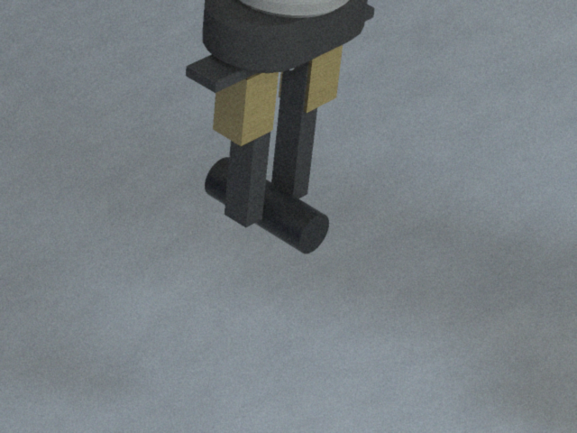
Tell me the distance from the viewpoint to point <47, 111>. Measure in cm.
I'd say 189.2 cm.
Tell me how far into the scene the cylinder at <277, 211> sits, measured from the camera. Measure in cm.
It's about 96.4 cm away.
For the log: distance between point <179, 69> and the cylinder at <277, 211> (cm)?
Straight line: 89.2 cm.
Q: distance between point <268, 29> and point <305, 240> (cm)?
I get 12.2 cm.
From point <47, 111>, how far is point <261, 44> (cm)?
Roughly 102.9 cm in a straight line.
Looking at this photo, is point <222, 97> or point <512, 50> farther from where the picture was taken?
I'd go with point <512, 50>.
Seen from the camera, which is farther off, point <179, 69> or point <268, 29>?
My answer is point <179, 69>.
Camera distance of point <305, 240> (cm)?
Maybe 96.0 cm.
